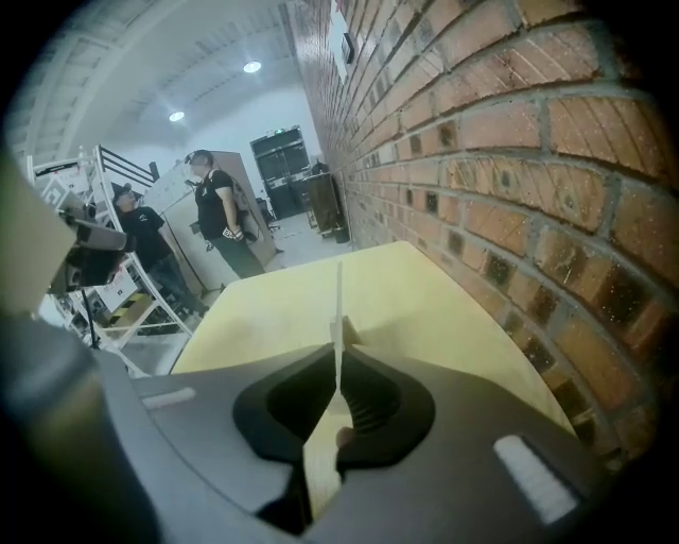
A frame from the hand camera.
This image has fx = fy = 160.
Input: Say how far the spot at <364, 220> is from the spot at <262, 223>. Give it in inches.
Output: 80.9 inches
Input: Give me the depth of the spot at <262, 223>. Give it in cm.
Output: 246.3 centimetres
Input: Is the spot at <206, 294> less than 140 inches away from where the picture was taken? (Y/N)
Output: Y
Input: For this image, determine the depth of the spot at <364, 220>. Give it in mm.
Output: 1060 millimetres
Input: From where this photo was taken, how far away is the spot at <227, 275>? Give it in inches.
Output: 77.7 inches
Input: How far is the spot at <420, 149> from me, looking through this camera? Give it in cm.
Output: 25.9 centimetres
